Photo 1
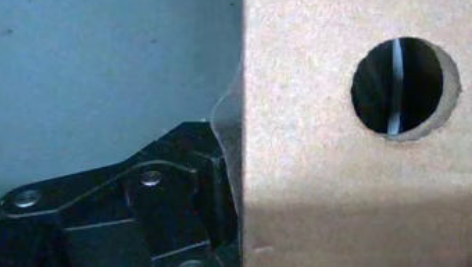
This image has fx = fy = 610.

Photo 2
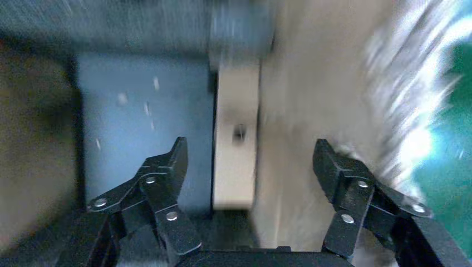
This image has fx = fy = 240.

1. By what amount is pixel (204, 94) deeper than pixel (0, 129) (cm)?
9.1 centimeters.
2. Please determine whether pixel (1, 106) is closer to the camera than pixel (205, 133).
Yes.
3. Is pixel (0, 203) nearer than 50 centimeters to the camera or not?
Yes.
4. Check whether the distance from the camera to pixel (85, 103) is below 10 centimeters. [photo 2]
No.
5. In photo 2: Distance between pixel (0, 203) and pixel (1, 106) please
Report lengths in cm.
9.7 centimeters.
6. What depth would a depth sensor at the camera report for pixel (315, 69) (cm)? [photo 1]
11.6 centimeters.
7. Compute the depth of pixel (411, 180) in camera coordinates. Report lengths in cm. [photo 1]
12.1 centimeters.
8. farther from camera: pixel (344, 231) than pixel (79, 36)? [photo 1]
No.
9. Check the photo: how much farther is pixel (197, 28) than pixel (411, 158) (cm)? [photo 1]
14.8 centimeters.
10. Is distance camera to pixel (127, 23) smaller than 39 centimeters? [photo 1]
Yes.
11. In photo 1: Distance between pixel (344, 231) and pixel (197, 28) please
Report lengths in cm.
16.3 centimeters.
